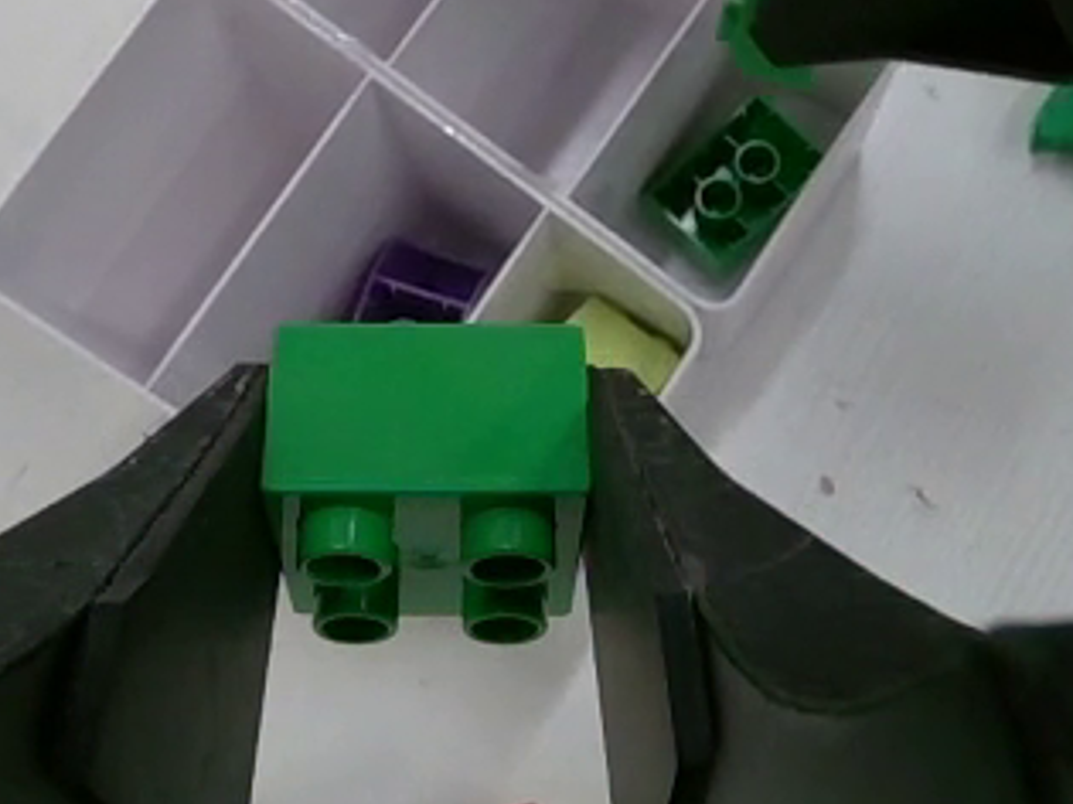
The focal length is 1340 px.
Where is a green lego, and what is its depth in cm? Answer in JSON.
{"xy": [427, 451], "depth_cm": 12.8}
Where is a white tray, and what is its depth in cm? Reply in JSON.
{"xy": [451, 45], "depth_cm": 34.9}
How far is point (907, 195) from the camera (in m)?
0.415
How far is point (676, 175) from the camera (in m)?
0.401
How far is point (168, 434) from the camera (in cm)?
12.0
